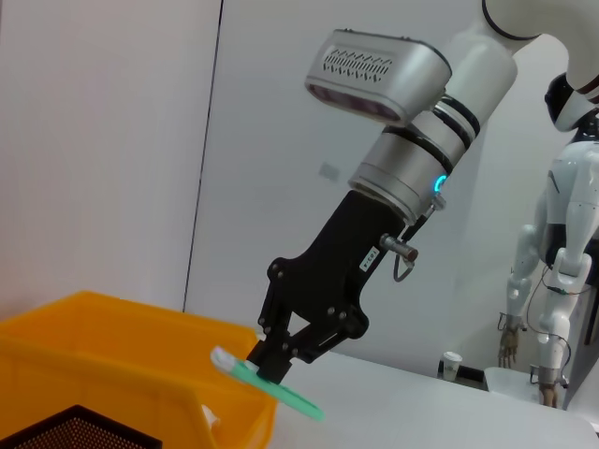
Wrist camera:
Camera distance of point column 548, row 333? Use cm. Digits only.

180.1

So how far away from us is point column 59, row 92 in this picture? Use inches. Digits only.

21.6

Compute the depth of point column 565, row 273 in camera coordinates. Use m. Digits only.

1.806

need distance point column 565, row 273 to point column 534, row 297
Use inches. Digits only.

16.2

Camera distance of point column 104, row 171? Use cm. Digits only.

64.1

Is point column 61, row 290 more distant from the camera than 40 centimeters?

yep

